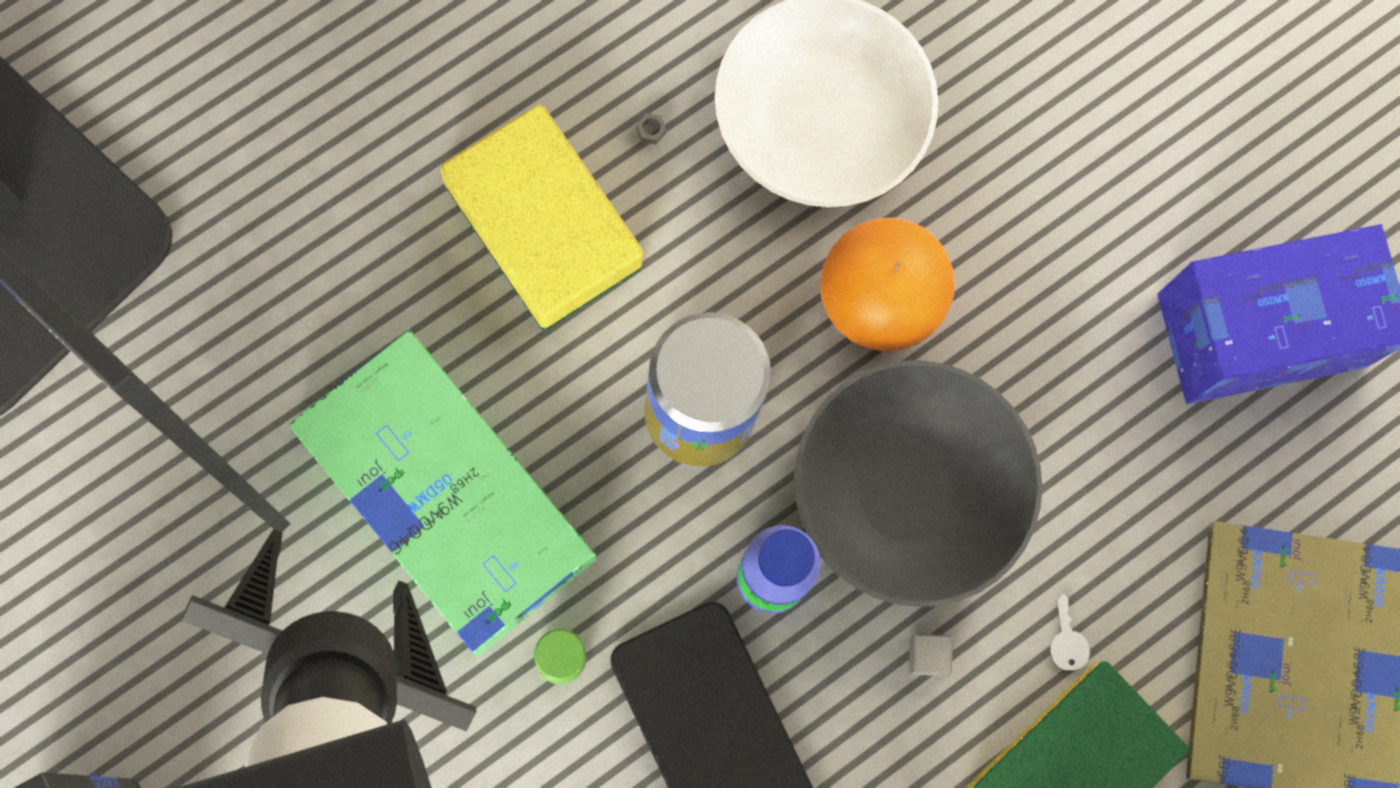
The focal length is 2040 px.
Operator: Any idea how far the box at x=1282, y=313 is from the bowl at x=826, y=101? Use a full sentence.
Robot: In the real scene, the box at x=1282, y=313 and the bowl at x=826, y=101 are separated by 30.2 centimetres, point to point.
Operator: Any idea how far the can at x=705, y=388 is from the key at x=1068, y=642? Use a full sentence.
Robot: In the real scene, the can at x=705, y=388 and the key at x=1068, y=642 are separated by 27.9 centimetres, point to point.
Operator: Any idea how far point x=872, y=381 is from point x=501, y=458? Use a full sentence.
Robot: In the real scene, point x=872, y=381 and point x=501, y=458 are separated by 22.0 centimetres, point to point.
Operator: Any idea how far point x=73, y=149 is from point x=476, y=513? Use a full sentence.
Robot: In the real scene, point x=73, y=149 and point x=476, y=513 are separated by 33.3 centimetres, point to point.
